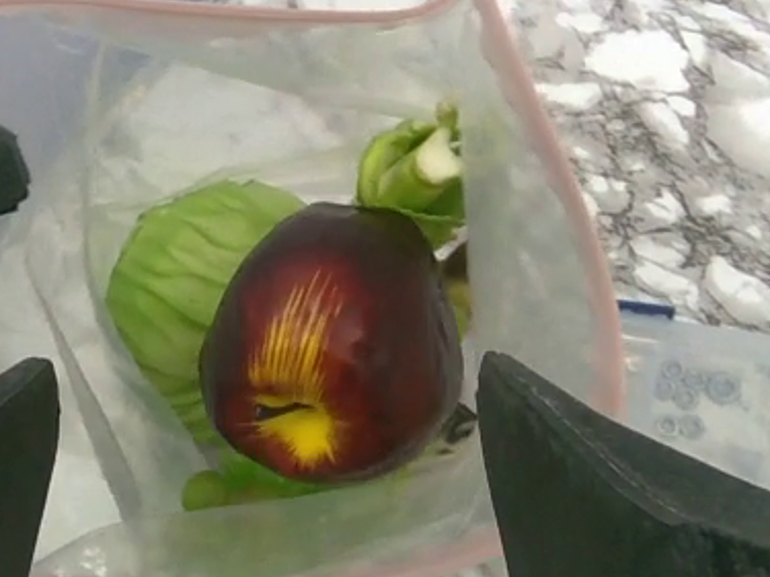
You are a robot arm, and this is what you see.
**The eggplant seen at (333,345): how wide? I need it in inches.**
The eggplant seen at (333,345): about 3 inches.

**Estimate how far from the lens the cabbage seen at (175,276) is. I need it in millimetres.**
272 millimetres, roughly.

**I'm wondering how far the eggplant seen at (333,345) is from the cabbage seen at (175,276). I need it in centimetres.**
approx 9 centimetres

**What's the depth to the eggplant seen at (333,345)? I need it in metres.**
The depth is 0.20 metres.

